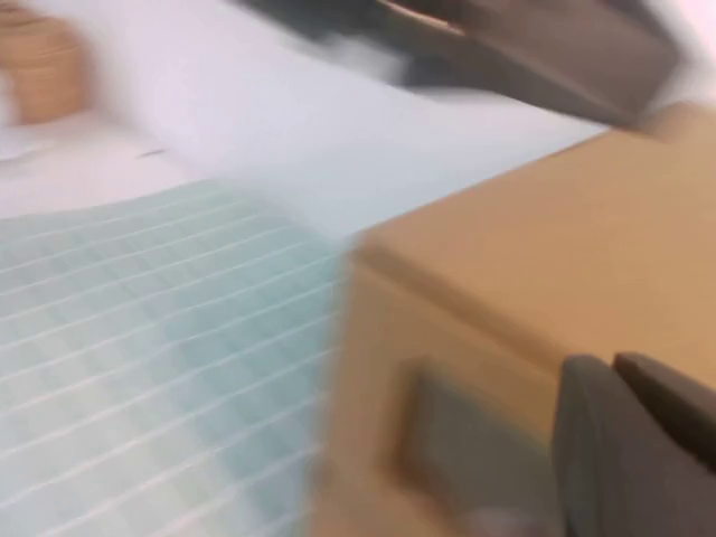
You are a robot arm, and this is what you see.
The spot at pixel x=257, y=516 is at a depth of 47.9 centimetres.
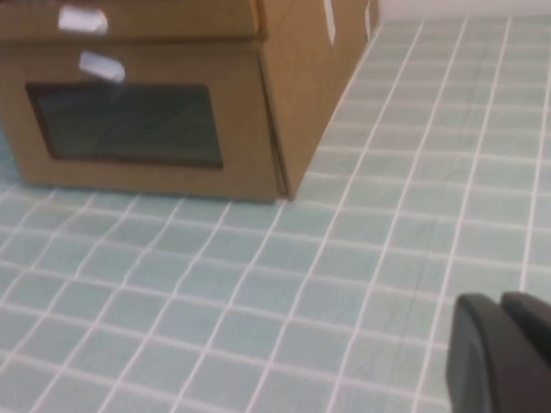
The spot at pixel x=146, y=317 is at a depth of 45.3 centimetres.
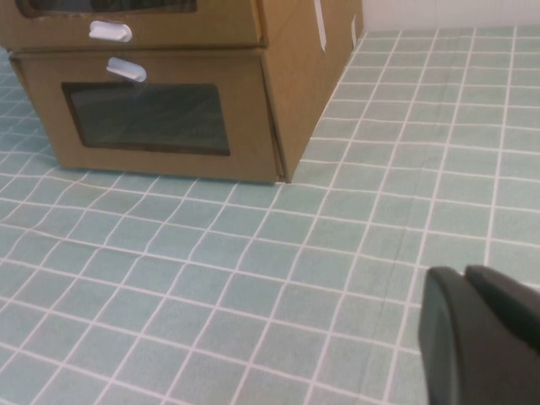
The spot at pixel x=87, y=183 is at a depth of 59.9 centimetres.
